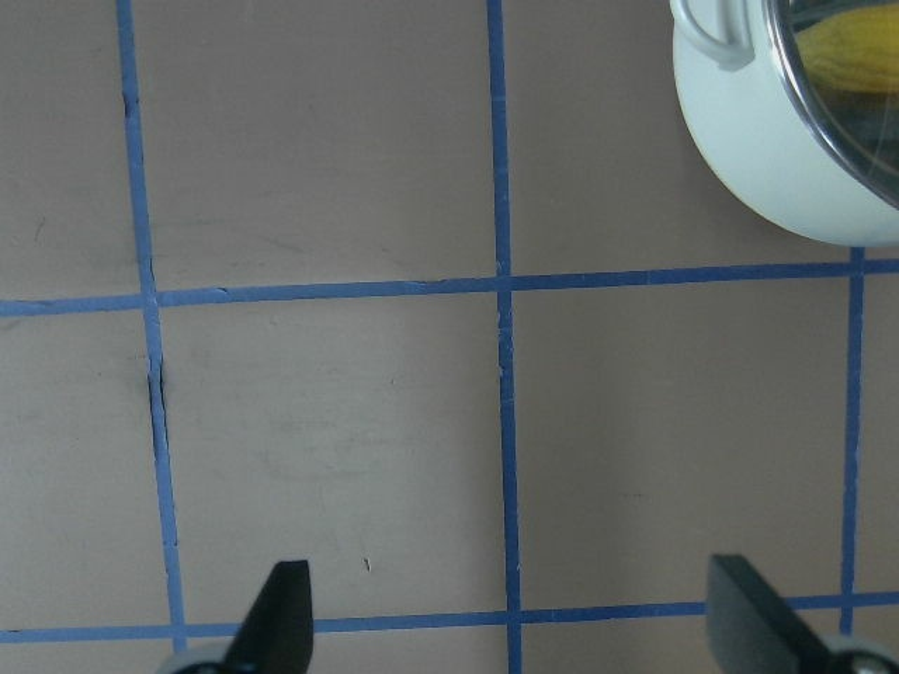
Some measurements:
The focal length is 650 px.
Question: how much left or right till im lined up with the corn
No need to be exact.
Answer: 8 inches right

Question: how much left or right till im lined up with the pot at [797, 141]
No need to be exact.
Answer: 6 inches right

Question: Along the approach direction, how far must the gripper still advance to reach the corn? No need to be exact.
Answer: About 8 inches

